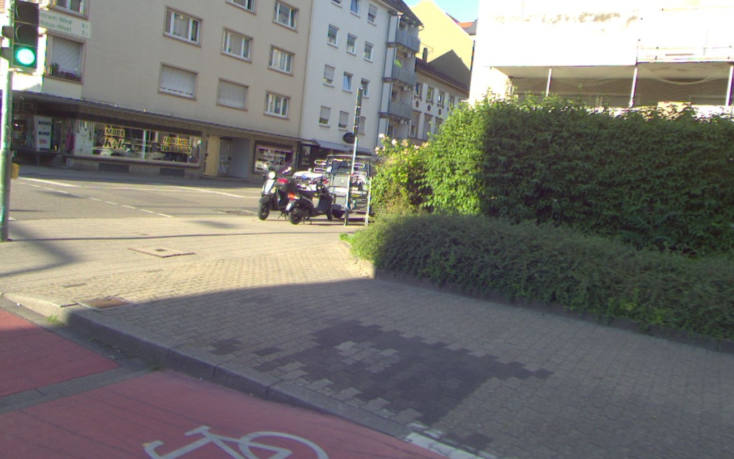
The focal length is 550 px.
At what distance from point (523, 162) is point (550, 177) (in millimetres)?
526

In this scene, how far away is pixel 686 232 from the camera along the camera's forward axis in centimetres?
755

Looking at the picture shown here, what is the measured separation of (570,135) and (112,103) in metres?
23.8

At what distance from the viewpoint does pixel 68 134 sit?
25297 mm

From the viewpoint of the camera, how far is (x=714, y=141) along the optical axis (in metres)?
7.23

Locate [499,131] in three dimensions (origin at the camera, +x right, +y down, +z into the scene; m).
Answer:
(2.22, -1.59, 9.03)

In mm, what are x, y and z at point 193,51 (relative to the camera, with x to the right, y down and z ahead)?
(-9178, -9138, 29419)

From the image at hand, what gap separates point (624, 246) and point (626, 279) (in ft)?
3.60

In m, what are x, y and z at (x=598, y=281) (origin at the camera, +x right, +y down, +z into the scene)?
(2.56, 0.56, 5.98)

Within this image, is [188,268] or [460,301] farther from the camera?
[188,268]

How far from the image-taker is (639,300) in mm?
5738

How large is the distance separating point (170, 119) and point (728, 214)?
26282 millimetres

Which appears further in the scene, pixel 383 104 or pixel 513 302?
pixel 383 104

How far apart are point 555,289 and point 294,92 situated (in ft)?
106

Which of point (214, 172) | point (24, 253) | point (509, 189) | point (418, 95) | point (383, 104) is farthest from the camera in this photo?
point (418, 95)

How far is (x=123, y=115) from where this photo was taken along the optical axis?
26823 mm

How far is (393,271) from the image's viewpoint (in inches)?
285

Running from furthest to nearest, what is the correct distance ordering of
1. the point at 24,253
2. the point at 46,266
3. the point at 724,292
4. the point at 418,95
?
the point at 418,95 → the point at 24,253 → the point at 46,266 → the point at 724,292

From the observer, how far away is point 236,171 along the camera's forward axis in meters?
34.3

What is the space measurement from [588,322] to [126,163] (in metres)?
26.0

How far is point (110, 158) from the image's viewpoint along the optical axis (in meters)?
26.5

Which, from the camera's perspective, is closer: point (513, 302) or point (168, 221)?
point (513, 302)

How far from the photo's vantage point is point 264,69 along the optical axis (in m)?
33.7
